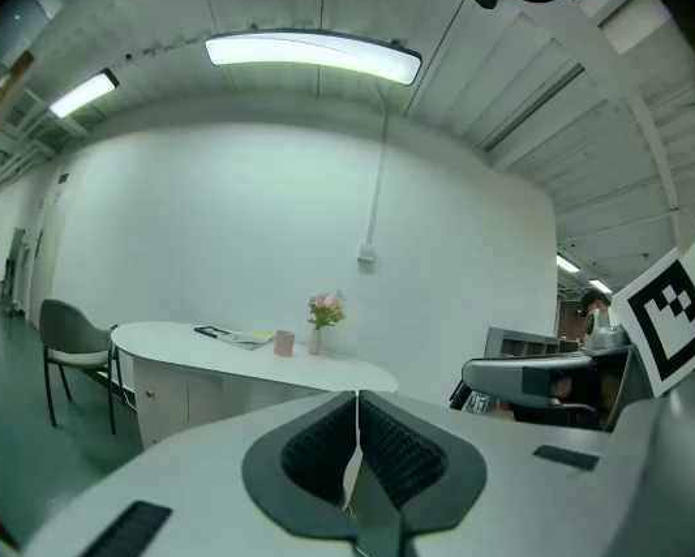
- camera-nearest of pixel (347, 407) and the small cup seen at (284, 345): Pixel (347, 407)
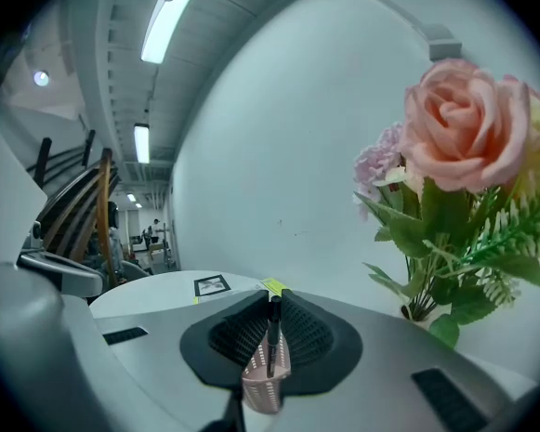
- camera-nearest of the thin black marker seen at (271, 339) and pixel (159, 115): The thin black marker seen at (271, 339)
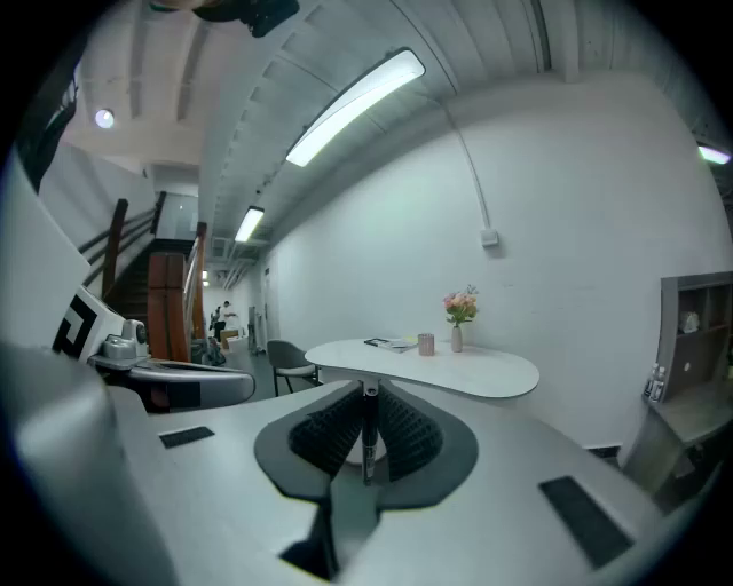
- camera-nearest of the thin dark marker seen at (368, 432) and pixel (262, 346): The thin dark marker seen at (368, 432)
